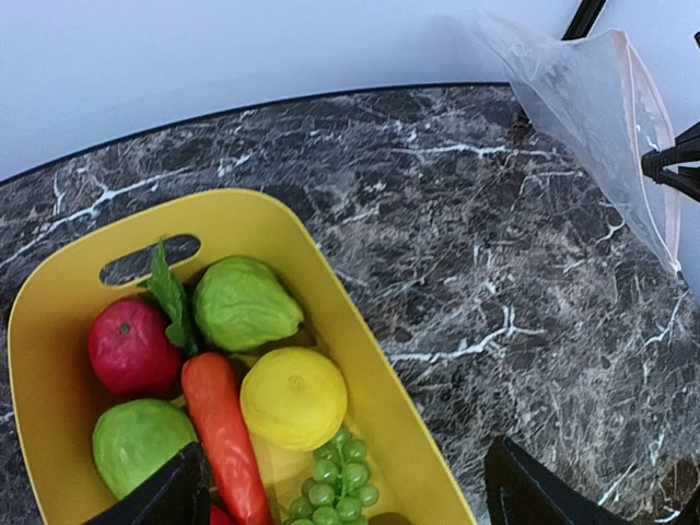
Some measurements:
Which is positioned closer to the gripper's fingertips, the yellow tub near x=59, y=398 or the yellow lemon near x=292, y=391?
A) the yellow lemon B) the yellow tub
A
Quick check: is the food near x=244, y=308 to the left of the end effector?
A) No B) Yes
B
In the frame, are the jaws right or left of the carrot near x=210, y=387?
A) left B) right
B
